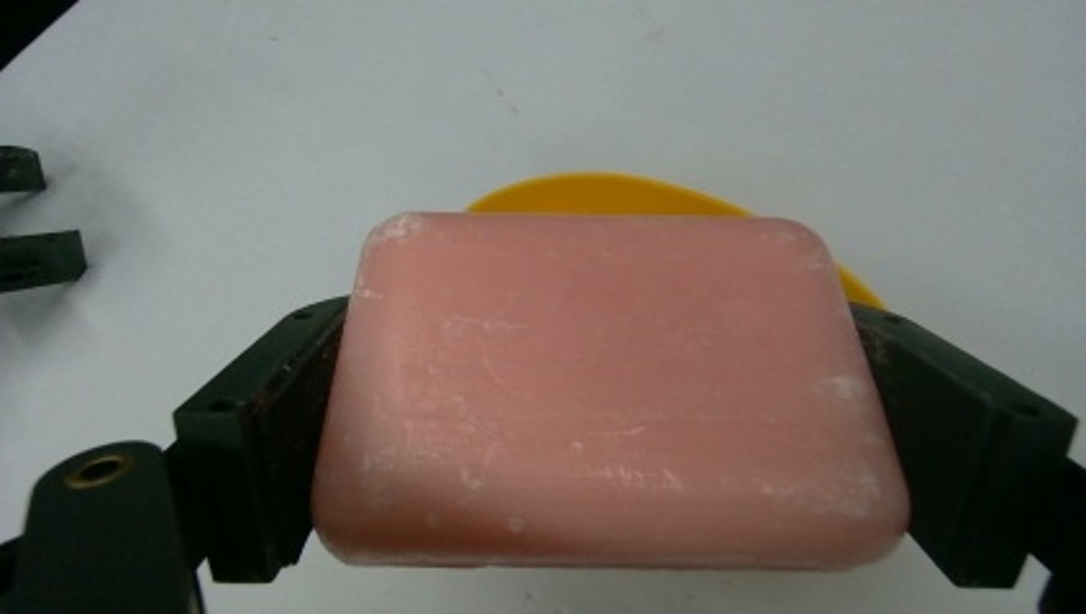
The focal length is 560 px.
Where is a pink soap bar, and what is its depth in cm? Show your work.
Pixel: (605, 410)
Endpoints: (335, 388), (878, 394)
Size in pixels = sqrt((878 - 335)**2 + (394 - 388)**2) = 543 px
Actual size ~ 7.3 cm
Distance from the camera = focal length * actual size / size in pixels = 560 * 7.3 / 543 = 7.5 cm
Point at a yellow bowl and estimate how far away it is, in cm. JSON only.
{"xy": [577, 193], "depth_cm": 15.8}
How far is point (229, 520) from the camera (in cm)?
6.5
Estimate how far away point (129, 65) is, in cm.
32.8
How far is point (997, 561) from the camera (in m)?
0.067
